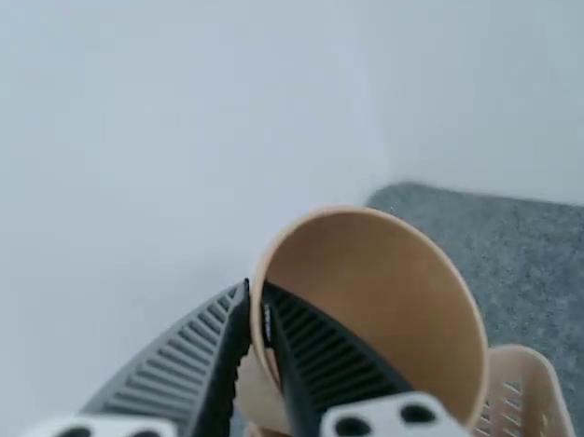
From the lens, the spot at pixel (552, 19) is about 43.1 cm away.
Taking depth into account, the spot at pixel (368, 140) and the spot at pixel (266, 206) are 22.1 cm apart.
The estimated depth of the spot at pixel (368, 140) from the camera is 63.9 cm.
From the lens, the spot at pixel (266, 206) is about 51.2 cm away.
The spot at pixel (357, 119) is farther from the camera than the spot at pixel (172, 39) by 21.7 cm.
The vector from the spot at pixel (172, 39) to the spot at pixel (273, 127) has a length of 15.0 cm.
In this image, the depth of the spot at pixel (273, 127) is roughly 50.1 cm.
